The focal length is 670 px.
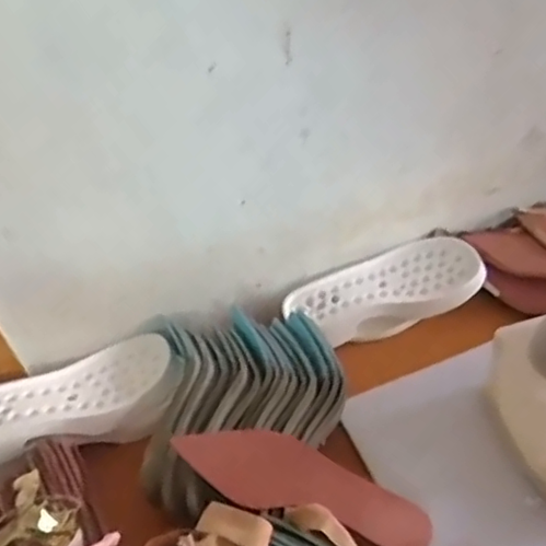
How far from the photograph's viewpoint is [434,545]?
0.615 metres

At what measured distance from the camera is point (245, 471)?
2.117ft

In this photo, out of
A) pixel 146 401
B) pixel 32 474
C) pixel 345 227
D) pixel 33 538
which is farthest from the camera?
pixel 345 227

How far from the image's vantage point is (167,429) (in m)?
0.690

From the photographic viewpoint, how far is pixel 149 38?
633 mm

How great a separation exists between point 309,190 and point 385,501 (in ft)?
1.145

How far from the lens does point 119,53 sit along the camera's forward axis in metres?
0.632

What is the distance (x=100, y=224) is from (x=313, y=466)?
0.331 m

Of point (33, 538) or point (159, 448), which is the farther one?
point (159, 448)

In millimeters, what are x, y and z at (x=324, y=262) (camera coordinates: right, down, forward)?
(64, -13, 832)

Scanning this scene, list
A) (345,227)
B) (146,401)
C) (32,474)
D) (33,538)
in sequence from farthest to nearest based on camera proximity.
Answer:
1. (345,227)
2. (146,401)
3. (32,474)
4. (33,538)

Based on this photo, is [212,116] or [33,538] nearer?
[33,538]

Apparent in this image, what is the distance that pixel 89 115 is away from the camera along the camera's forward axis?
655 mm

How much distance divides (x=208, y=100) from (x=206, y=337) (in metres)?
0.253

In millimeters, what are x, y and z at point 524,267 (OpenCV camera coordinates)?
(316, -7, 831)

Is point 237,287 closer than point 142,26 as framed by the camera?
No

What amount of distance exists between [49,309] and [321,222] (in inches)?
12.53

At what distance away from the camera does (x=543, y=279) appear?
2.677 feet

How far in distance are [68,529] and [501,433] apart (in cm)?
43.3

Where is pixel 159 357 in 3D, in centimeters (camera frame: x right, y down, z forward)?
(-13.2, 9.9, 79.2)

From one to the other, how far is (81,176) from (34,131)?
6.1 centimetres

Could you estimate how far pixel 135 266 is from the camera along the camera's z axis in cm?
76.6

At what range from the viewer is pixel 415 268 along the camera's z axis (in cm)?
85.1
